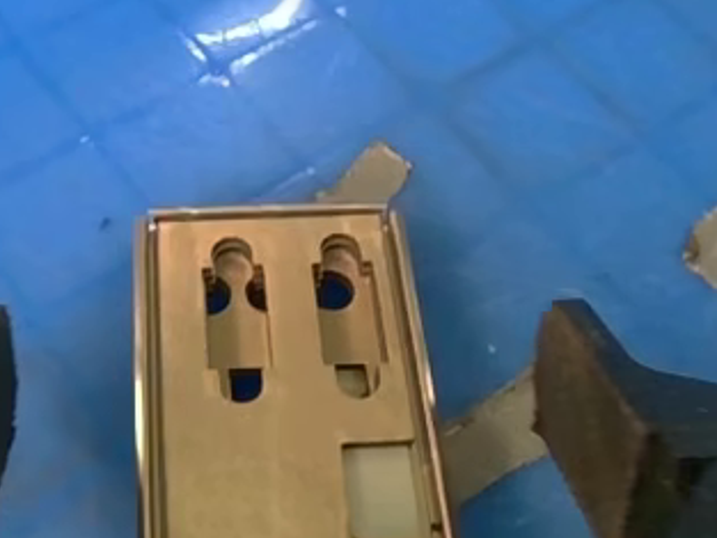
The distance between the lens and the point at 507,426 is 20.1cm.
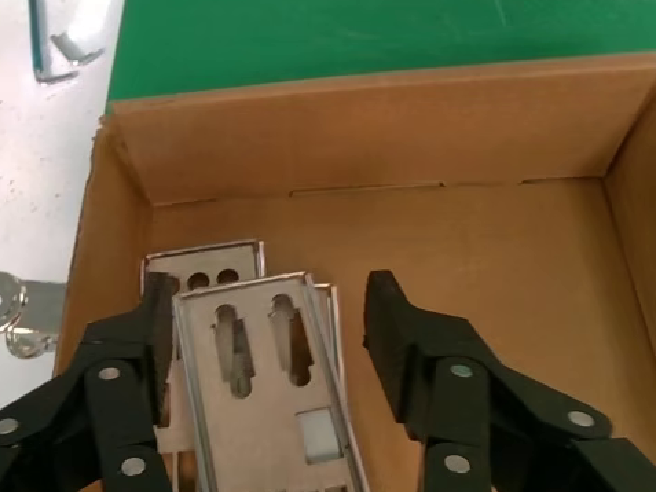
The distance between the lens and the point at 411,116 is 20.8cm.
